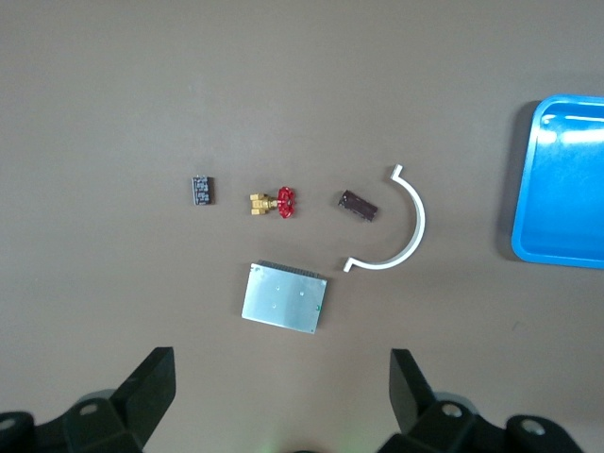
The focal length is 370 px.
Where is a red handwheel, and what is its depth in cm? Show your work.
Pixel: (286, 195)
Edge pixels: (286, 187), (286, 217)
Span in the image = 217 - 187 = 30 px
Actual span ~ 4.9 cm
Distance from the camera = focal length * actual span / span in the image = 370 * 4.9 / 30 = 60.4 cm
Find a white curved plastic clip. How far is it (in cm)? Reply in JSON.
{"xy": [420, 212], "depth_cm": 59.9}
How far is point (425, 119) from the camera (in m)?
0.599
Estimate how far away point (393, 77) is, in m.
0.592
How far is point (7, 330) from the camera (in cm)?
70.6
